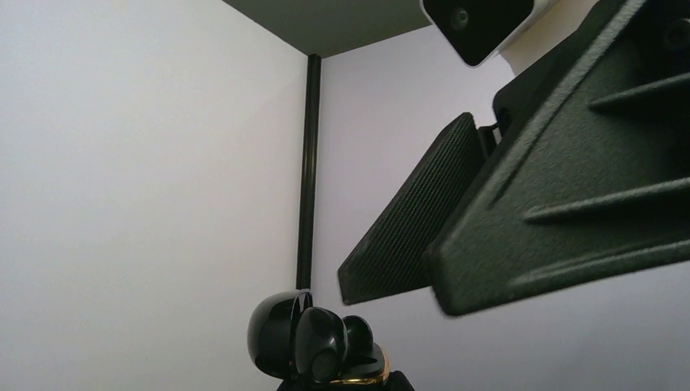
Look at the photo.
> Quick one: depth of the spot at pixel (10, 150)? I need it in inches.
19.2
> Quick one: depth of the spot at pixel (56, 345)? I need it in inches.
20.5
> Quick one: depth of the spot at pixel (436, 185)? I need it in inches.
5.1
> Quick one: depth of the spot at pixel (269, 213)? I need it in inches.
34.4
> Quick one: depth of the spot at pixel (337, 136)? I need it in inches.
37.5
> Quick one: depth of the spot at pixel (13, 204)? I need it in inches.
19.2
